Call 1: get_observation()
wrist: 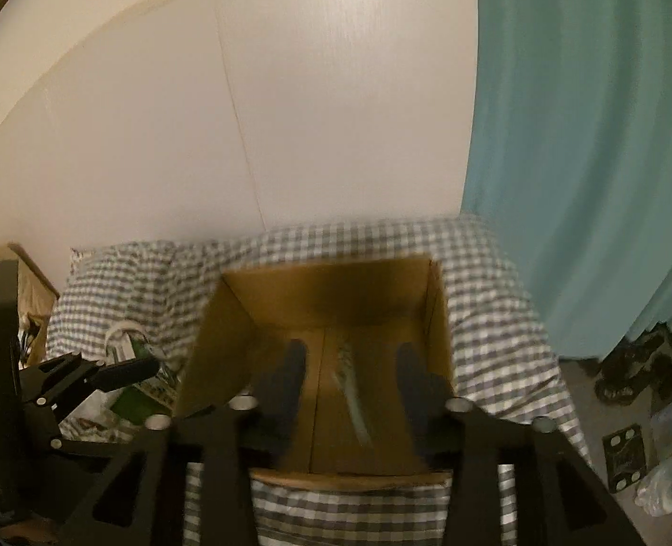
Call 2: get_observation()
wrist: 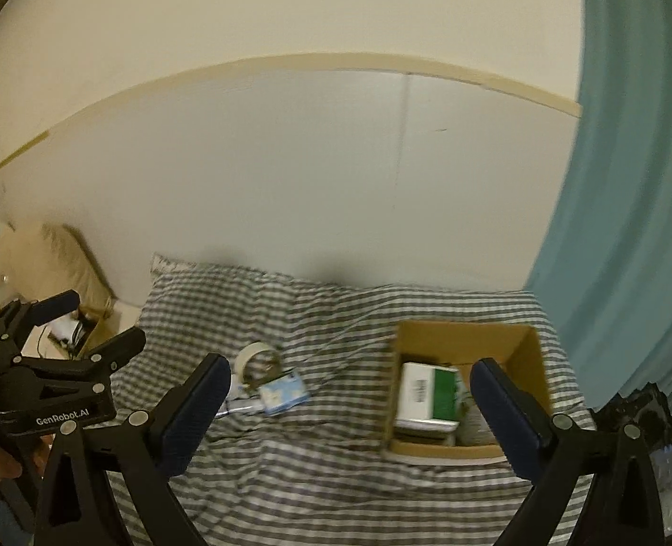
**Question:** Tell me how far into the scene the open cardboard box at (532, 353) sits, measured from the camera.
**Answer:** 35.6cm

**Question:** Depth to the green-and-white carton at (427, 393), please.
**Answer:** 33.5cm

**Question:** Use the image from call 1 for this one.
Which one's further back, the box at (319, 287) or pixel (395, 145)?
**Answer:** Pixel (395, 145)

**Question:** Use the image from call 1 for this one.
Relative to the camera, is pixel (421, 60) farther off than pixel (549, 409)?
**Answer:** Yes

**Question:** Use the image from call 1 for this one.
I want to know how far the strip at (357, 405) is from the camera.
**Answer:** 27.7cm

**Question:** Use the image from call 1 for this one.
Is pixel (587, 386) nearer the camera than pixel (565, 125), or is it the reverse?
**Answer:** Pixel (565, 125)

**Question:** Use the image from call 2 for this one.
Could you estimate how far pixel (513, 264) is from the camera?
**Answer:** 53.3cm

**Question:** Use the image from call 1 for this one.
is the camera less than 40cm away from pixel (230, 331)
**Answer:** Yes

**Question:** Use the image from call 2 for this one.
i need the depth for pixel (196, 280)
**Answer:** 55.4cm

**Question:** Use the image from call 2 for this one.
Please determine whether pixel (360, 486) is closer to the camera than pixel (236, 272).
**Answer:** Yes

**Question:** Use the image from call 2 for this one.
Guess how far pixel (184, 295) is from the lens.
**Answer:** 52.7cm

